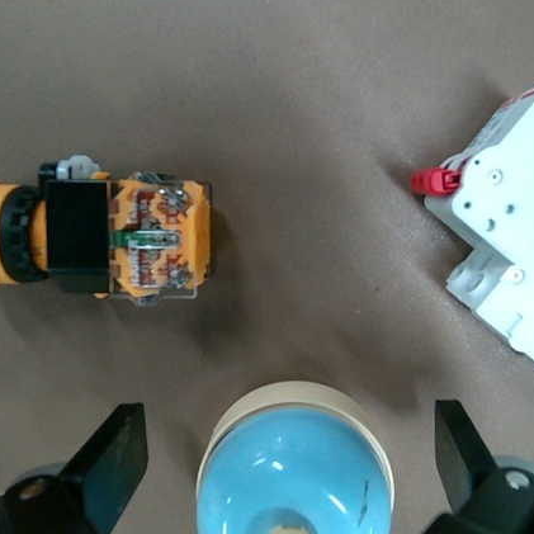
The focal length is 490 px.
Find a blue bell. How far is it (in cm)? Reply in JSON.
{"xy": [296, 469], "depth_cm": 13.3}
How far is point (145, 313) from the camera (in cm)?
16.2
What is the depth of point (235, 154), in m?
0.158
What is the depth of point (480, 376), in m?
0.164
